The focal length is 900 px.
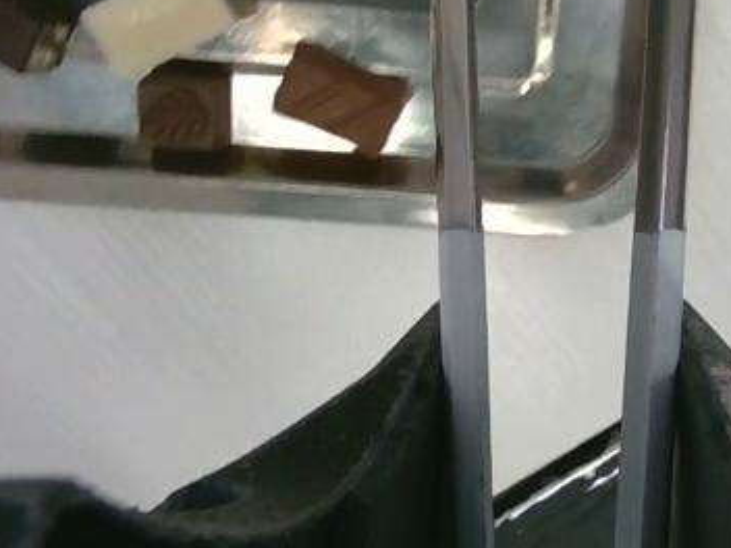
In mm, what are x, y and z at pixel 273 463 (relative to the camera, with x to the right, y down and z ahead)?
(-8, 17, 88)

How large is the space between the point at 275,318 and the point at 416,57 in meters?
0.10

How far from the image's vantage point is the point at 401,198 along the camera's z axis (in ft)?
0.91

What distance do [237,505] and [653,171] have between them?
0.06 metres

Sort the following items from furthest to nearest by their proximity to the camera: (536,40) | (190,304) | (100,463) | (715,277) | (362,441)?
(100,463), (190,304), (715,277), (536,40), (362,441)

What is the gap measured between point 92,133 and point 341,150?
73 mm

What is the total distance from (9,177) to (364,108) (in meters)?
0.10

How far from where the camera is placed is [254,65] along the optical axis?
0.28 meters

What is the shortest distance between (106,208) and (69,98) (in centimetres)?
3.5

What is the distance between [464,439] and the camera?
115mm

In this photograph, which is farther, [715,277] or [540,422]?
[540,422]

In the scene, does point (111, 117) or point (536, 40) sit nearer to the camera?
point (536, 40)

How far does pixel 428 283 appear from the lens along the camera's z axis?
29.6 cm

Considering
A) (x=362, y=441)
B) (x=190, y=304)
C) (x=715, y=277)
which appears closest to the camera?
(x=362, y=441)

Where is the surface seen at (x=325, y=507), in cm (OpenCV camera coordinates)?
(-0.3, 1.7, 7.1)

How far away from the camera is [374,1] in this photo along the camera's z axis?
26.4 cm

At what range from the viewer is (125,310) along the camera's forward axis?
31.0 centimetres

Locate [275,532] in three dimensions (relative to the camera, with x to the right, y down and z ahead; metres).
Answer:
(-0.005, 0.016, 0.061)

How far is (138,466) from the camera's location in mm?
333

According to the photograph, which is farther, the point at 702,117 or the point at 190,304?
the point at 190,304

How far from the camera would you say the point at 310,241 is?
0.29 m

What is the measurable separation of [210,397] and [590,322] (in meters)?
0.13

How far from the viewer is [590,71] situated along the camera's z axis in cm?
26.4
